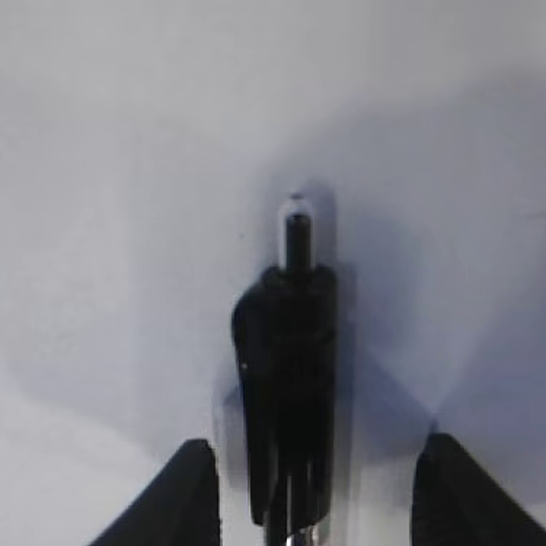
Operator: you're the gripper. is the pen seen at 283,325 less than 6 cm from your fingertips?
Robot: yep
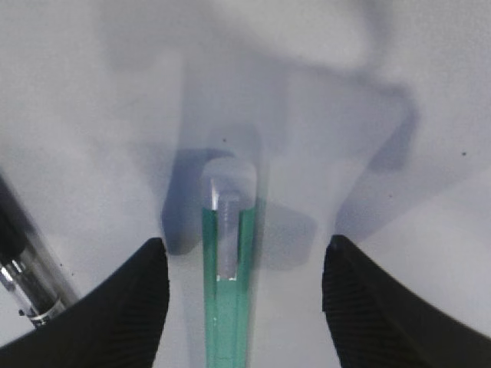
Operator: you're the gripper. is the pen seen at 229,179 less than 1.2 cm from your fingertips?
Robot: nope
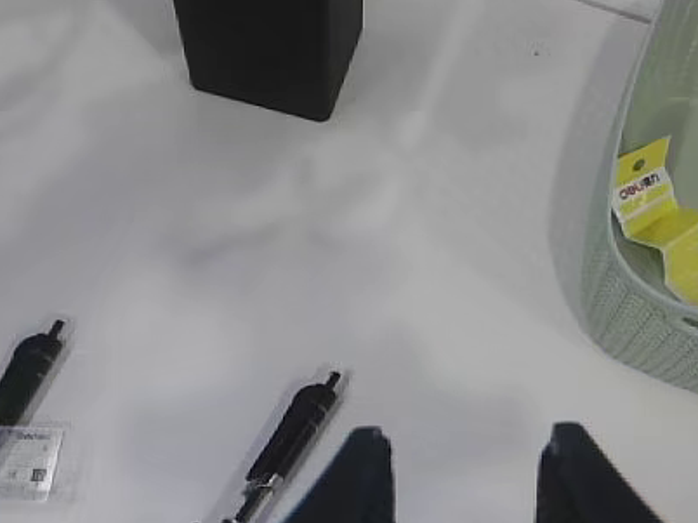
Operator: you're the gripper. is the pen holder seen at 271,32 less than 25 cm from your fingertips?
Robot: nope
